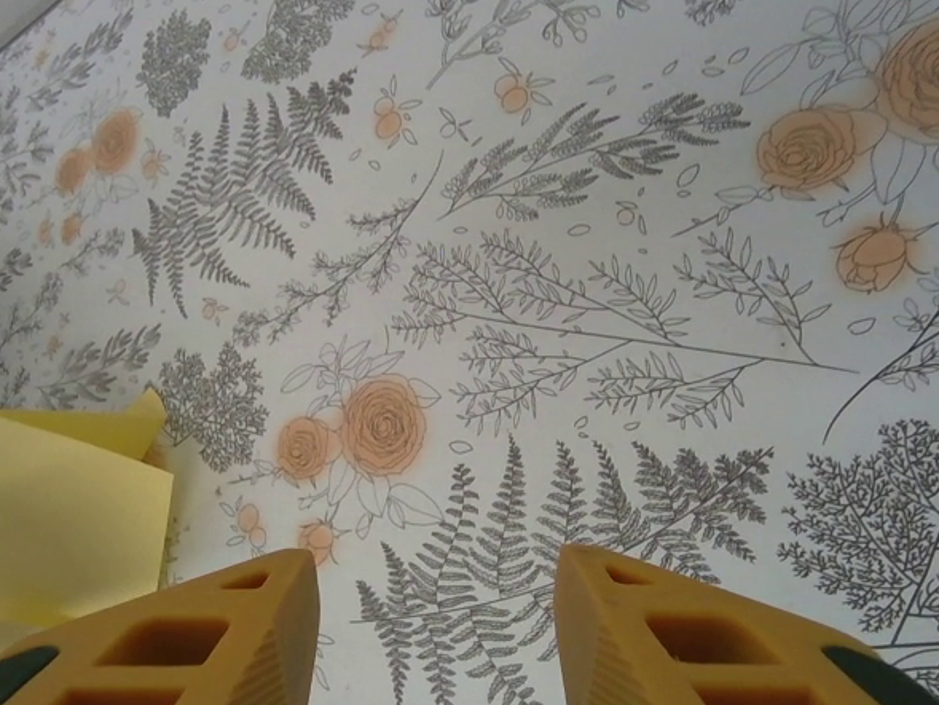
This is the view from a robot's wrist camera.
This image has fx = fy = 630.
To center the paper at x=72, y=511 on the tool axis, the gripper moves 16.8 centimeters to the left and 12.2 centimeters down.
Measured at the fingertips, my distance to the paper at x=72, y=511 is 26.1 centimeters.
